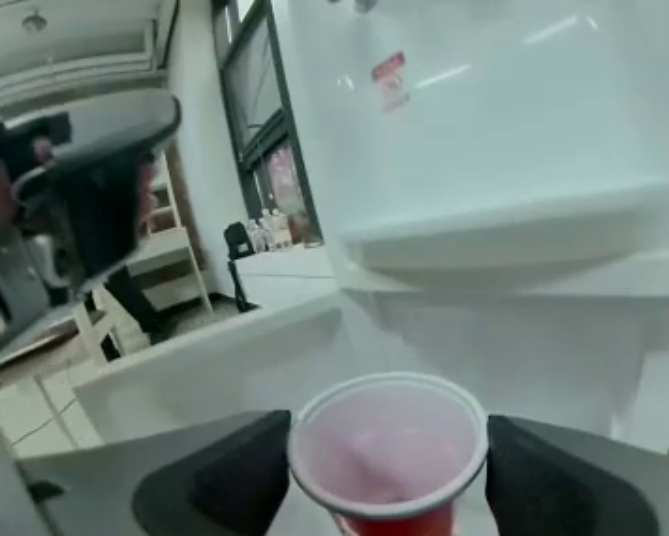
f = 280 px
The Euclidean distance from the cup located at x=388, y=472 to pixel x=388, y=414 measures 2 centimetres.
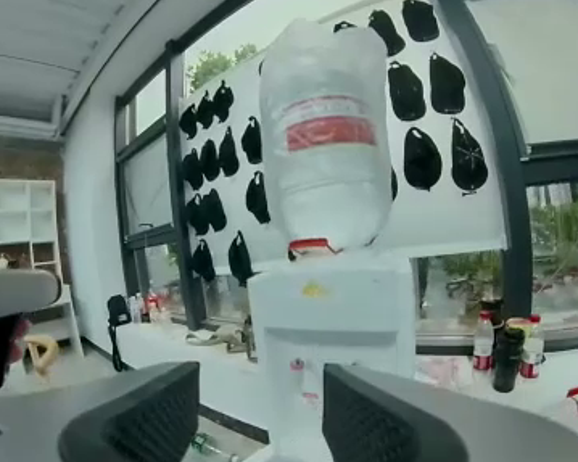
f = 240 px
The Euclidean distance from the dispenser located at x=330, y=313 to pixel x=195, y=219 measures 126 centimetres.
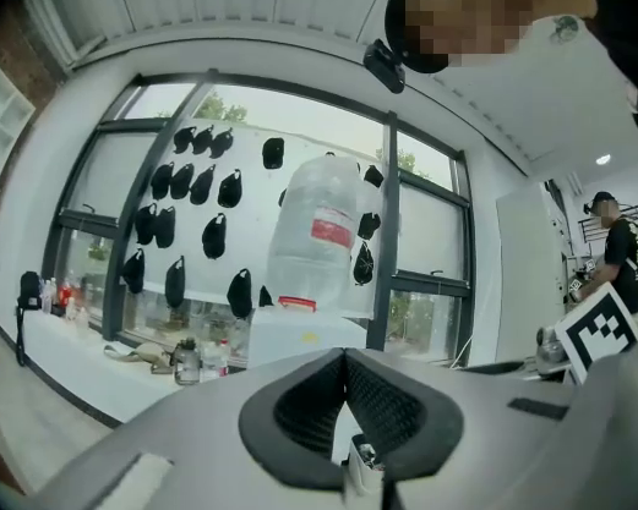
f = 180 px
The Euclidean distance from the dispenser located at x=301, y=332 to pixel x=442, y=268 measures 133 centimetres.
